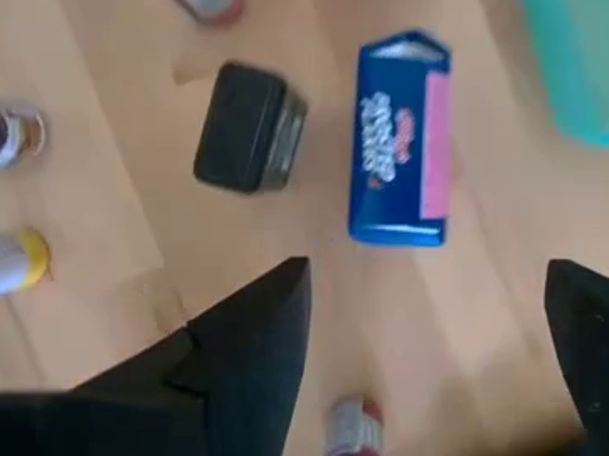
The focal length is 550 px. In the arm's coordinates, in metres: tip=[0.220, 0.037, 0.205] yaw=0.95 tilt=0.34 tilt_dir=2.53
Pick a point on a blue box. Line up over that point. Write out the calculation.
Blue box: at (397, 204)
Going straight down, the gripper lands at: (412, 235)
Gap right in the image ≈ -0.006 m
Gap up in the image ≈ 0.012 m
Image right, in the arm's axes = (cos(yaw), sin(yaw)) = (cos(0.95), sin(0.95)) = (0.582, 0.813)
Image up, in the arm's axes = (-sin(yaw), cos(yaw)) = (-0.813, 0.582)
Move = gap right × image right + gap up × image up = -0.006 × (0.582, 0.813) + 0.012 × (-0.813, 0.582) = (-0.013, 0.002) m
Target = tip + move = (0.220, 0.037) + (-0.013, 0.002) = (0.207, 0.039) m
Distance to move = √((-0.013)² + 0.002²) = 0.013 m
Already lined up (within 0.02 m)? 0.013 < 0.02, so yes
